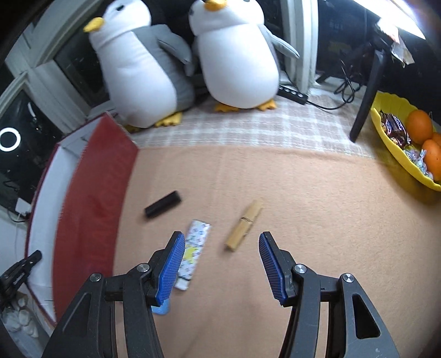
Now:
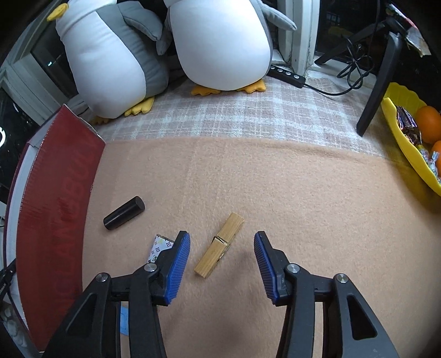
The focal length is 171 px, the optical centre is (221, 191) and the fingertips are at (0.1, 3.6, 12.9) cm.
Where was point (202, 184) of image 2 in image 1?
[230, 181]
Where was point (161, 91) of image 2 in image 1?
[188, 107]
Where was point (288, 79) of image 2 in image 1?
[293, 98]
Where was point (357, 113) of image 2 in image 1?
[351, 123]
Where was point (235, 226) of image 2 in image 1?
[256, 210]
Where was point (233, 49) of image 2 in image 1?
[250, 75]
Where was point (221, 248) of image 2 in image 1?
[246, 226]
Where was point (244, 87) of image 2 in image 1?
[258, 105]
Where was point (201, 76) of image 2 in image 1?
[223, 96]
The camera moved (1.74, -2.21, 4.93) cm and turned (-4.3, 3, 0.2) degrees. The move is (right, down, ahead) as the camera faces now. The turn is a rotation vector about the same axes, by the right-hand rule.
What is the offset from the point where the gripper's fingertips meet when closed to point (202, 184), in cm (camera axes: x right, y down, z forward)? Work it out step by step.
Match in image 1: (230, 181)
Lens distortion: small
Corrected for the turn = (230, 181) rotated by (4.3, -3, -0.2) degrees = (221, 168)
Shift in x = 221 - 202 = 19 px
Pixels from centre = 221 - 221 = 0 px
Depth = (focal length * move right - pixels from centre * move ahead) / shift = (171 * 1.74 - 0 * 4.93) / 19 = (297.54 - 0) / 19 = 297.54 / 19 = 15.7 cm
Right of the camera = (x - centre x) * depth / focal length = (202 - 221) * 15.7 / 171 = -1.7 cm
Down from the camera = (y - centre y) * depth / focal length = (184 - 191) * 15.7 / 171 = -0.6 cm
From the fingertips = (right, down, depth) - fingertips = (-1.7, -0.6, 15.7) - (0.1, 3.6, 12.9) = (-1.8, -4.2, 2.8) cm
Between the fingers? no
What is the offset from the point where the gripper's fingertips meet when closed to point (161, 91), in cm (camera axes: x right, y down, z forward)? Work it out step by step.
Match in image 1: (188, 107)
Lens distortion: too large to triangulate
Estimated depth ≈ 22.5 cm
Right of the camera ≈ -9.4 cm
Down from the camera ≈ -15.7 cm
From the fingertips = (right, down, depth) - fingertips = (-9.4, -15.7, 22.5) - (0.1, 3.6, 12.9) = (-9.5, -19.3, 9.6) cm
Between the fingers? no
